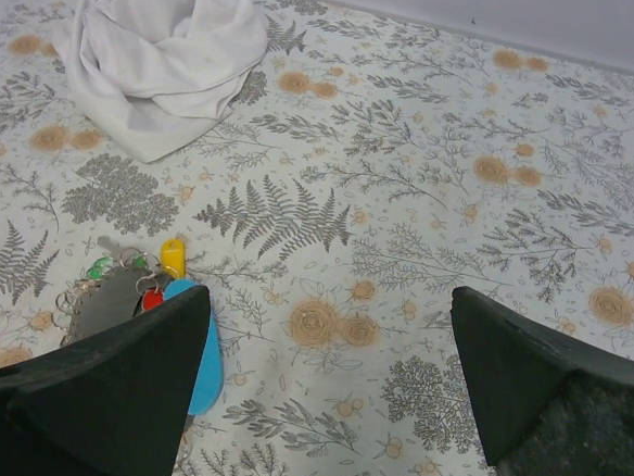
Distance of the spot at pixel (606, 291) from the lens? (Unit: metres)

0.392 metres.

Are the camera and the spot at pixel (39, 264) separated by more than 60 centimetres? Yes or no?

No.

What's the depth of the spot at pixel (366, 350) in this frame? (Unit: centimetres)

36.3 centimetres.

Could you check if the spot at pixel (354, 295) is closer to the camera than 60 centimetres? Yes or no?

Yes.

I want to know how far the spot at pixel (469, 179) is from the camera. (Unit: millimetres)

458 millimetres.

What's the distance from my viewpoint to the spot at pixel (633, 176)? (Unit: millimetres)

463 millimetres.

